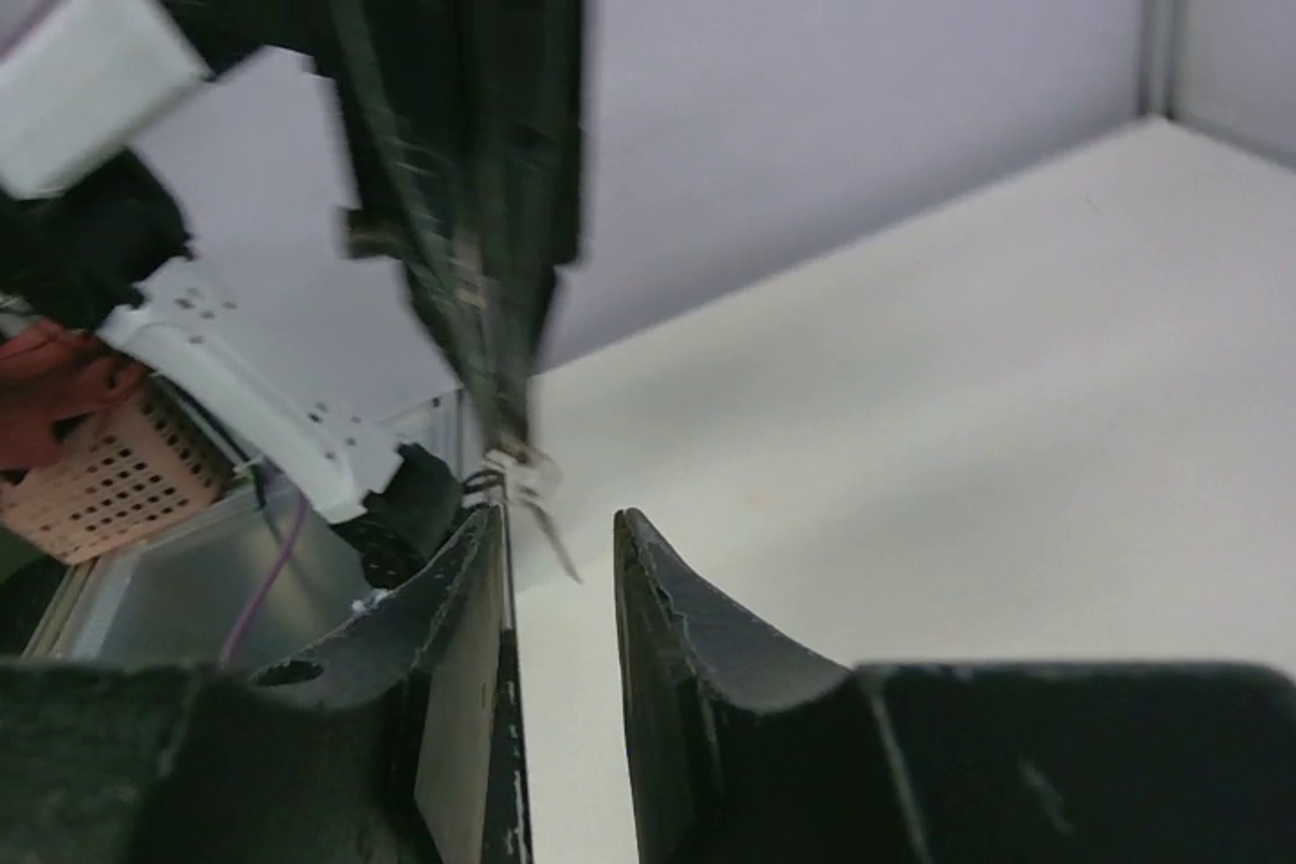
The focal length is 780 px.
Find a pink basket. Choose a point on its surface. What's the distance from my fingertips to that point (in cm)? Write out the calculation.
Where the fingertips would meet: at (556, 522), depth: about 15.0 cm
Pink basket: at (141, 472), depth: about 86.6 cm
Forward = object depth - fingertip depth = 86.6 - 15.0 = 71.6 cm
Right of the fingertips: about -47.2 cm
Down from the fingertips: about 2.5 cm
Straight-line distance = sqrt(forward^2 + right^2 + down^2) = sqrt(71.6^2 + (-47.2)^2 + 2.5^2) = 85.8 cm
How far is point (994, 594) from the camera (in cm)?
46.8
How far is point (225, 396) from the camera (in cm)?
48.4
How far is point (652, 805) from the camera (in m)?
0.089
